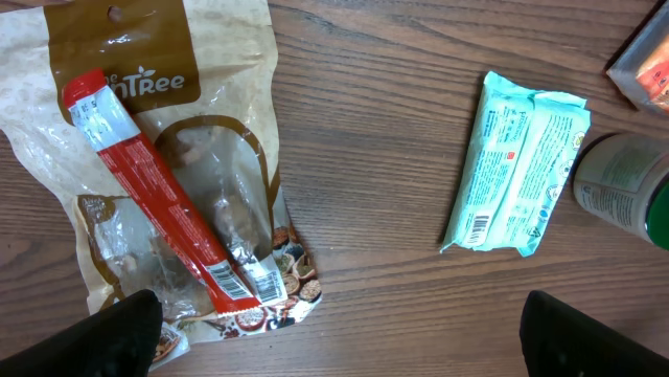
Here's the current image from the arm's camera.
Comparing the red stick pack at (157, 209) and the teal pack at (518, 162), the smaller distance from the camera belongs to the red stick pack.
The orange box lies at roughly 216 millimetres from the camera.
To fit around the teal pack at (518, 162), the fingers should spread 71 millimetres.
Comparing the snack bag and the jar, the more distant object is the jar.
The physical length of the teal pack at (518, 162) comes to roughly 117 millimetres.
